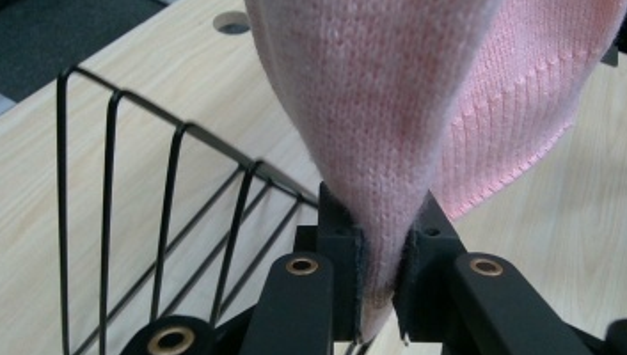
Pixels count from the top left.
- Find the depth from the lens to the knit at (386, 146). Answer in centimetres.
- About 7.4 cm.
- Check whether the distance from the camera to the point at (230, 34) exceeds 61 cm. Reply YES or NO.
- NO.
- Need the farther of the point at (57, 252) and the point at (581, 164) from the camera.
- The point at (581, 164).
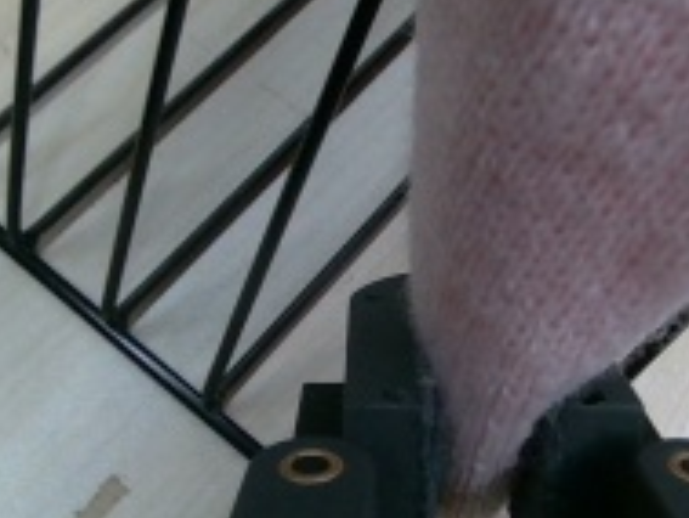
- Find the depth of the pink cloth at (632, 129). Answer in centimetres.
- About 6.0 cm.
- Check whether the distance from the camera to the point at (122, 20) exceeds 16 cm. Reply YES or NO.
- YES.
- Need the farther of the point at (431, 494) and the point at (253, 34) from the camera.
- The point at (253, 34).
